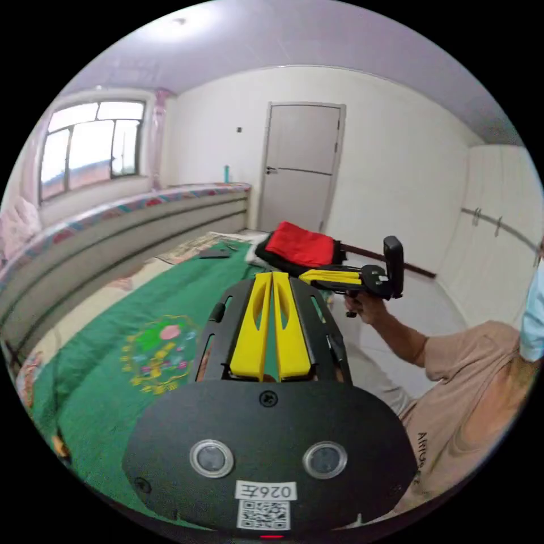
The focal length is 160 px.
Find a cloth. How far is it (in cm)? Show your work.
Position in the image: (299, 246)
Edge pixels: (271, 235), (333, 257)
Size in the image = √((333 − 271)² + (257 − 235)²) = 66 px
Real size ≈ 29.7 cm
Distance from the camera = focal length × real size / size in the image = 160 × 29.7 / 66 = 72.0 cm
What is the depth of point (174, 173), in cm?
239.9
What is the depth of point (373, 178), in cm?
159.5
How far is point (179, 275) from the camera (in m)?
0.620
